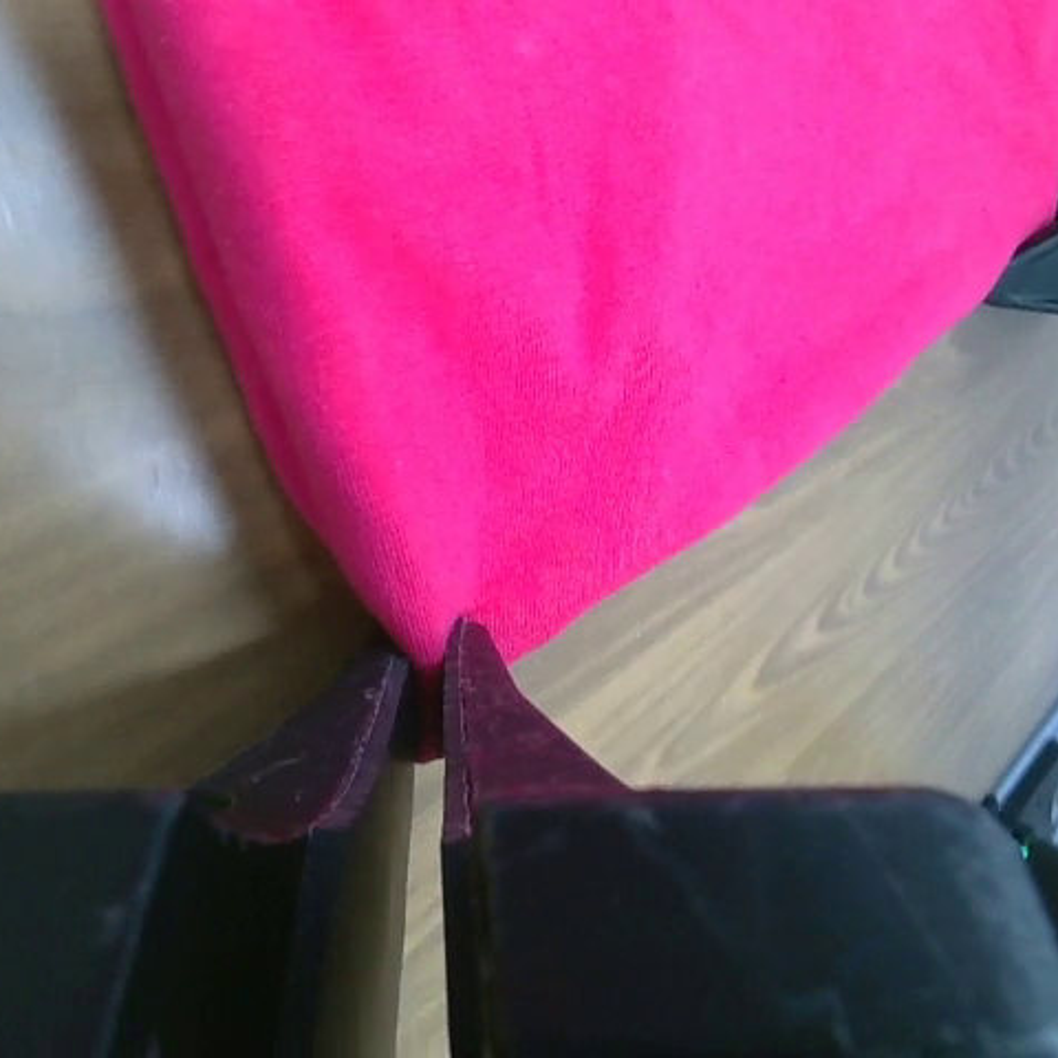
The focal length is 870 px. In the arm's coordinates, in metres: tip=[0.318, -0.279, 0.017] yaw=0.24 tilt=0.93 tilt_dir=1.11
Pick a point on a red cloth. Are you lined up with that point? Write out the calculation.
Red cloth: at (556, 270)
Where the gripper would land if lowered vertically: (412, 627)
Gap right in the image ≈ 0.016 m
Gap up in the image ≈ 0.060 m
Image right, in the arm's axes = (cos(yaw), sin(yaw)) = (cos(0.24), sin(0.24)) = (0.971, 0.238)
Image up, in the arm's axes = (-sin(yaw), cos(yaw)) = (-0.238, 0.971)
Move = gap right · image right + gap up · image up = 0.016 · (0.971, 0.238) + 0.060 · (-0.238, 0.971) = (0.001, 0.062) m
Target = tip + move = (0.318, -0.279) + (0.001, 0.062) = (0.319, -0.217) m
Distance to move = √(0.001² + 0.062²) = 0.062 m
Lined up (within 0.02 m)? 0.062 ≥ 0.02, so no
